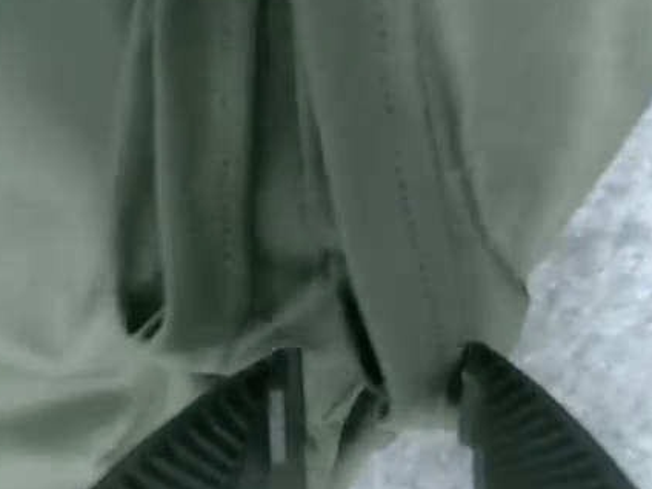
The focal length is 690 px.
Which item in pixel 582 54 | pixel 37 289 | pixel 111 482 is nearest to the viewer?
pixel 111 482

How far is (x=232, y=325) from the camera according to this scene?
140mm

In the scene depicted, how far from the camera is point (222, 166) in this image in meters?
0.131

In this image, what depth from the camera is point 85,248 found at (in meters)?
0.138

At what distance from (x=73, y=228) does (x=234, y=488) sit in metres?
0.066

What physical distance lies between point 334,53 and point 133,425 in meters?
0.089

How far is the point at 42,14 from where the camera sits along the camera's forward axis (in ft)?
0.403

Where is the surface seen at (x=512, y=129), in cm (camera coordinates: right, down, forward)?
(3.4, -2.1, 12.6)

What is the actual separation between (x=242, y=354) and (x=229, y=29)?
63mm

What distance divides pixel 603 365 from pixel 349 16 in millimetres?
99

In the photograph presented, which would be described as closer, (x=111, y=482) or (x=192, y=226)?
(x=111, y=482)

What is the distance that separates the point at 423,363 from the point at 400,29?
6.4 centimetres

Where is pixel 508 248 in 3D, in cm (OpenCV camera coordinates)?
(3.5, 0.1, 13.4)

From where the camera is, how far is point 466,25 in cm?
12.1

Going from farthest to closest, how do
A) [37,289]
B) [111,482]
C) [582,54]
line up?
[37,289] > [582,54] > [111,482]

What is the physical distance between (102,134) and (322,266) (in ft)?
0.159

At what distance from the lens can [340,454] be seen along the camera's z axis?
5.81 inches

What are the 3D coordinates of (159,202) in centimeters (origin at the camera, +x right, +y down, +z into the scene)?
(-3.1, -0.8, 13.2)

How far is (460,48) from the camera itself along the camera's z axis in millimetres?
123

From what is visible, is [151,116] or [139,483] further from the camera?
[151,116]

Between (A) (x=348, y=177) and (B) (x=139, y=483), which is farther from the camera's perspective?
(A) (x=348, y=177)

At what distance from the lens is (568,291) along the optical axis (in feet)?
0.497

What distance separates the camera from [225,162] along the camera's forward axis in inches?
5.13
